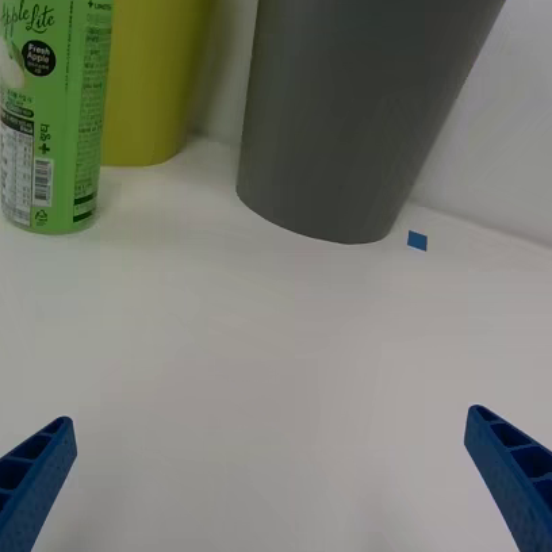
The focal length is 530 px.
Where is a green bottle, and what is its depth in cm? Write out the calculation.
Position in the image: (56, 11)
Edge pixels: (0, 50), (108, 50)
Size in the image = 108 - 0 = 108 px
Real size ≈ 6.0 cm
Depth = focal length * real size / size in the image = 530 * 6.0 / 108 = 29.4 cm
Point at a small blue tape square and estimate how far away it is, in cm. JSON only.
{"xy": [414, 240], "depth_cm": 51.2}
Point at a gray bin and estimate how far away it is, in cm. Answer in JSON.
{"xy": [355, 60], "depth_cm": 37.8}
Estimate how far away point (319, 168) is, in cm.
42.6
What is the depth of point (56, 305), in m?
0.301
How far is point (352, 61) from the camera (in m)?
0.379
